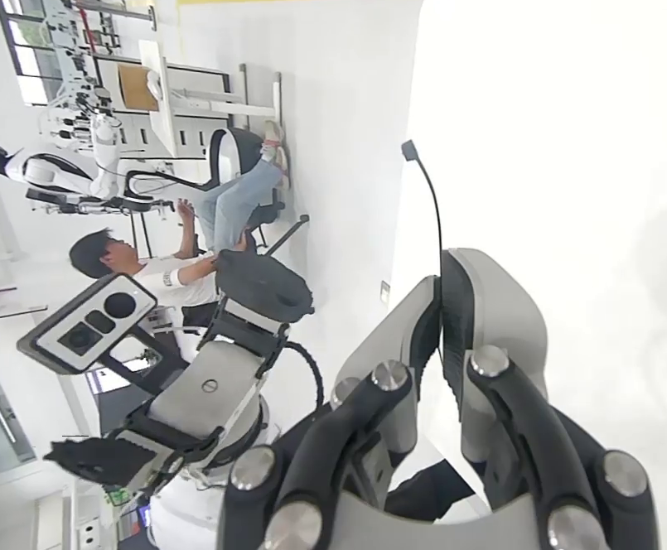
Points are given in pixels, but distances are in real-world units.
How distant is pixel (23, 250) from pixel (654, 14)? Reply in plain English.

The straight-line distance between pixel (654, 14) and pixel (23, 250) is 6.51 meters.

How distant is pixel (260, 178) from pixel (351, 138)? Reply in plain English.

The straight-line distance between pixel (351, 138) and pixel (260, 178) is 0.82 meters.

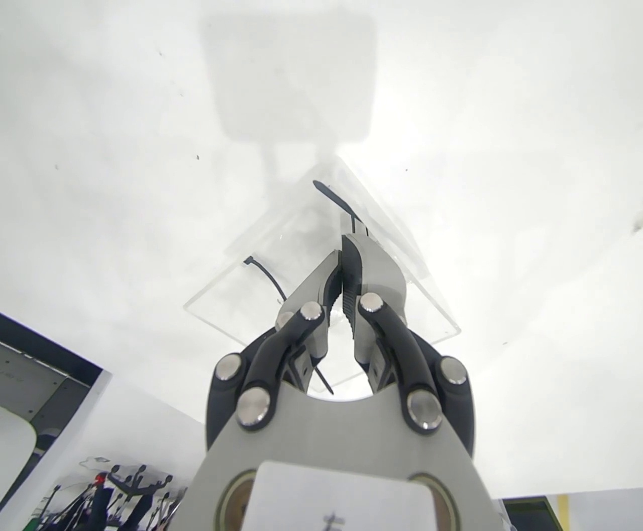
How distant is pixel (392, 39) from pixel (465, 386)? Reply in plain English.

The straight-line distance between pixel (465, 386) and pixel (392, 39) is 0.12 meters.

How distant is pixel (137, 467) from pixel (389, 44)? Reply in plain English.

The straight-line distance between pixel (389, 44) and pixel (137, 467) is 3.80 meters.

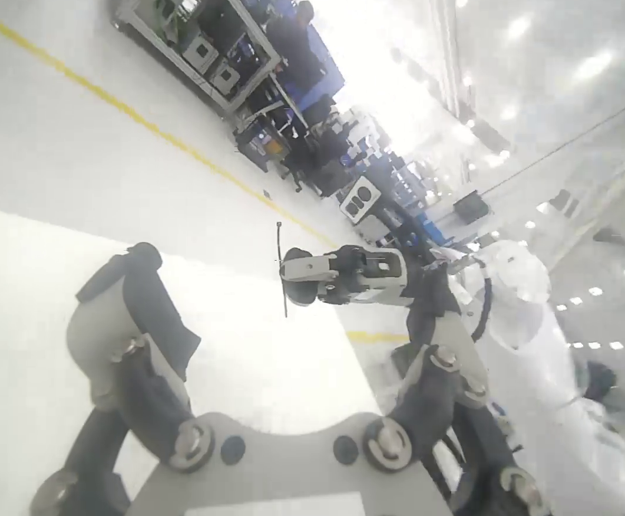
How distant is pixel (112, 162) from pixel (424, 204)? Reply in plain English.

The straight-line distance between pixel (424, 204) and pixel (112, 162) is 5.45 meters.

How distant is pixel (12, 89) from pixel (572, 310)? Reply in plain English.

The straight-line distance between pixel (572, 310) and pixel (12, 89) is 7.82 meters.

